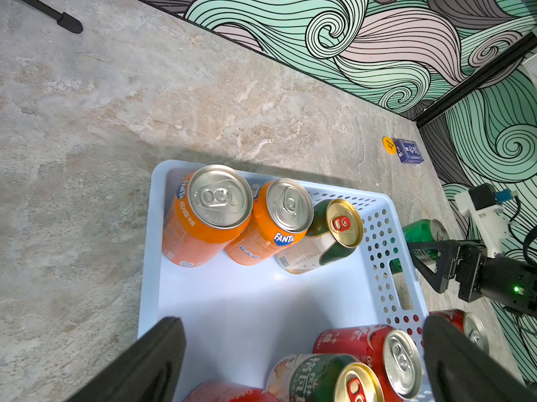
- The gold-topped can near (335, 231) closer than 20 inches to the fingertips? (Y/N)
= Y
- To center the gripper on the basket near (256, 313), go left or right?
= left
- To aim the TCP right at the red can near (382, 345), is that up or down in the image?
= down
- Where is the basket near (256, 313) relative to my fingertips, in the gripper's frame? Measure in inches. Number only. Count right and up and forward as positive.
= [-2.1, -6.6, +5.4]
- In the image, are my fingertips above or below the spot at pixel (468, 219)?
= below
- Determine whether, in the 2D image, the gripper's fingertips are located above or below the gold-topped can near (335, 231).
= below
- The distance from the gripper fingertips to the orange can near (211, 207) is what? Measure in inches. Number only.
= 5.2
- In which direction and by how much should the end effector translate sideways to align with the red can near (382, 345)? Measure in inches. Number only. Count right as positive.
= +3.0
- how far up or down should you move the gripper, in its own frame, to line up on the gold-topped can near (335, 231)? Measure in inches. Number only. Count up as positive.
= -2.8
